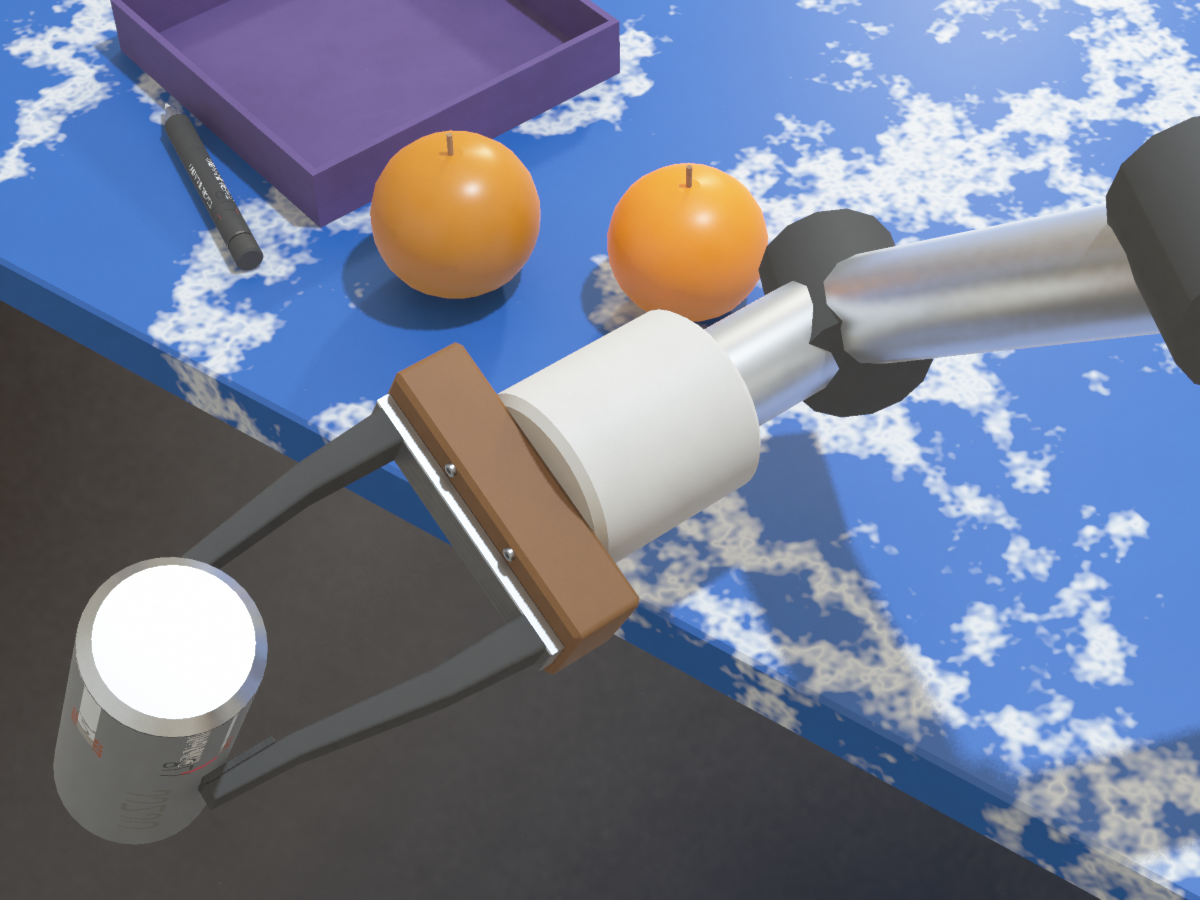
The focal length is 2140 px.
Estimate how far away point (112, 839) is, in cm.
69.7
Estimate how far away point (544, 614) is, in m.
0.695
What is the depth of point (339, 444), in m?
0.700
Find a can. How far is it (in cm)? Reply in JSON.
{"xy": [155, 696], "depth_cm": 59.0}
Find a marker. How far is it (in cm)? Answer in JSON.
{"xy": [212, 190], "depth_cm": 96.1}
